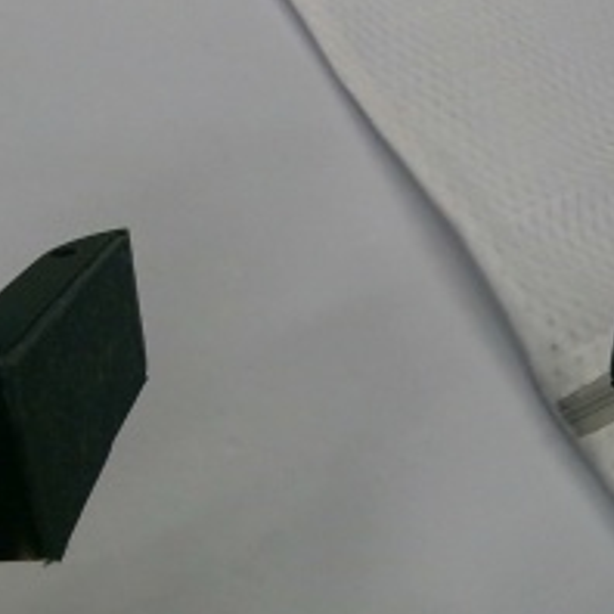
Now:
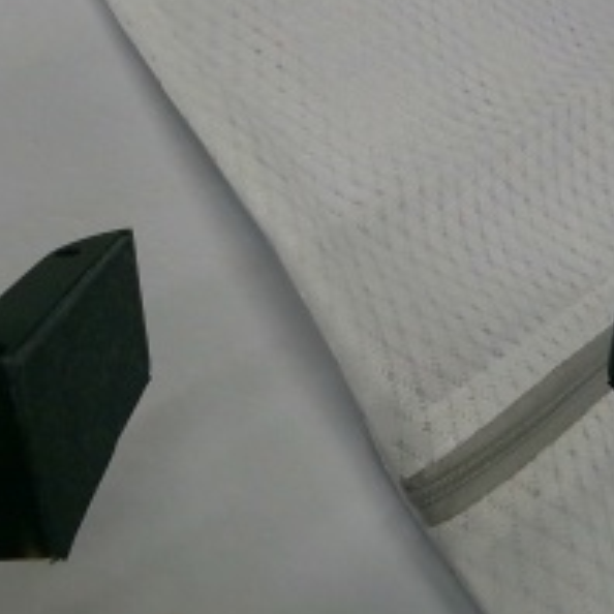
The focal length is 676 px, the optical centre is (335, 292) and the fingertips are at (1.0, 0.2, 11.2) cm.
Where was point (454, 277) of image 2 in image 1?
[592, 266]
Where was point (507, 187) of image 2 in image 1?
out of view
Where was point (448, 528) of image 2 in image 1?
[595, 437]
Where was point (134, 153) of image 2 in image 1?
[353, 166]
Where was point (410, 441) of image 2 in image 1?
[565, 370]
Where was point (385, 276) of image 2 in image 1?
[540, 261]
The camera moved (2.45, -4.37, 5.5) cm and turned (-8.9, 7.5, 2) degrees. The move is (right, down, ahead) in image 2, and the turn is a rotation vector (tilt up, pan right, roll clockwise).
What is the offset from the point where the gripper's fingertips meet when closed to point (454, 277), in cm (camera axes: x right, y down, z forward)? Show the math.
Same point in image 1: (592, 266)
Lens distortion: small
Without the rotation = (592, 266) rotated by (8.9, -7.5, -2) degrees = (496, 155)
Shift in y = 155 − 277 = -122 px
Pixels from centre = 155 − 292 = -137 px
Depth = (focal length × move down − pixels from centre × move ahead) / shift = (676 × (-4.37) − (-137) × 5.5) / (-122) = (-2954.12 − (-753.5)) / (-122) = -2200.62 / (-122) = 18.0 cm
Right of the camera = (x − centre x) × depth / focal length = (454 − 335) × 18.0 / 676 = 3.2 cm
Down from the camera = (y − centre y) × depth / focal length = (277 − 292) × 18.0 / 676 = -0.4 cm
Offset = (right, down, depth) − fingertips = (3.2, -0.4, 18.0) − (1.0, 0.2, 11.2) = (2.2, -0.6, 6.8) cm
If I closed now, would that point be between the fingertips? no
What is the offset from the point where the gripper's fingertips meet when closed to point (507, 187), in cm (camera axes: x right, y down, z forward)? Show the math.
Same point in image 1: out of view, so can't triangulate
Depth by eye ≈ 19.7 cm
Right of the camera = (x − centre x) × depth / focal length = (507 − 335) × 19.7 / 676 = 5.0 cm
Down from the camera = (y − centre y) × depth / focal length = (187 − 292) × 19.7 / 676 = -3.1 cm
Offset = (right, down, depth) − fingertips = (5.0, -3.1, 19.7) − (1.0, 0.2, 11.2) = (4.0, -3.3, 8.5) cm
If I closed now, would that point be between the fingertips? no
